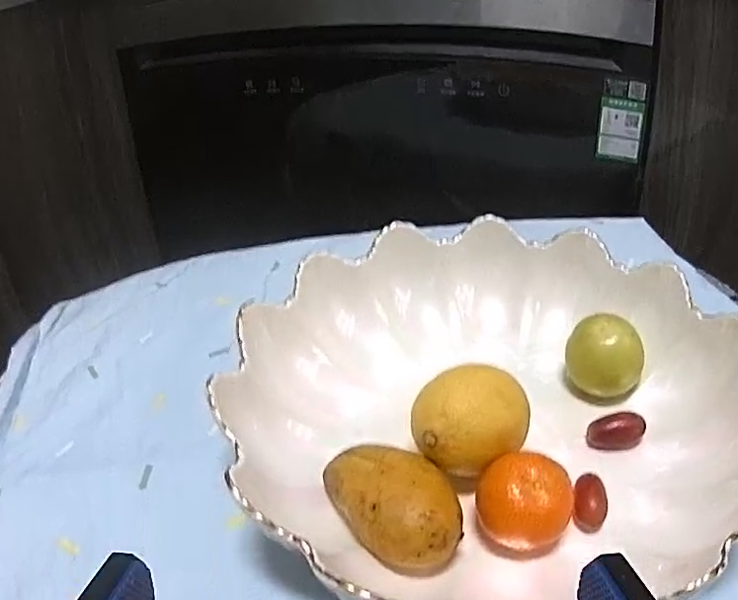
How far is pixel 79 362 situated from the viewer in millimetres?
393

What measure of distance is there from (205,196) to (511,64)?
39.4 centimetres

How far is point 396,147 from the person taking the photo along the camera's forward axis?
634 mm

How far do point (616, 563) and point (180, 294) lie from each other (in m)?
0.418

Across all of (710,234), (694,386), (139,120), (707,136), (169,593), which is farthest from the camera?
(139,120)

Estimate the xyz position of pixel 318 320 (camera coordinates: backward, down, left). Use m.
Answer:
(-0.350, 0.012, 0.029)

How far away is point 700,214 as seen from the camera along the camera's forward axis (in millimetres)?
571

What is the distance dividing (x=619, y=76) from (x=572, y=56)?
0.049 meters

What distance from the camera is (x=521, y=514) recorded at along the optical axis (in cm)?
24.0

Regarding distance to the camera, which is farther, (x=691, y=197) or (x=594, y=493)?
(x=691, y=197)

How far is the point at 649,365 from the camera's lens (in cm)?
33.6

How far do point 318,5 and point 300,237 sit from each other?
0.281m

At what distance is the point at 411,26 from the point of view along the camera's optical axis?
55.7 centimetres

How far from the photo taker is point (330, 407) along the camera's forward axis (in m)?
0.328

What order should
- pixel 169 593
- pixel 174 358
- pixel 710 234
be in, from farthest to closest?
pixel 710 234
pixel 174 358
pixel 169 593

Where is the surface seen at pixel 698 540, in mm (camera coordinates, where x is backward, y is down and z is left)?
(-220, 98, -144)

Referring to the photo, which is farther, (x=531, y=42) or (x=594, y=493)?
(x=531, y=42)

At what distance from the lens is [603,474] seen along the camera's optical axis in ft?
0.946

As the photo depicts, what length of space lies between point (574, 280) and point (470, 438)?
16.4 cm

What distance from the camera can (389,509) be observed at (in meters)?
0.237

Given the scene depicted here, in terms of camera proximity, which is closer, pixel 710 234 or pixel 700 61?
pixel 700 61

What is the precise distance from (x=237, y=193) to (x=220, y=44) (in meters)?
0.184

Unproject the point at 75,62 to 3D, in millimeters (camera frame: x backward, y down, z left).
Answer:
(-635, -299, 347)
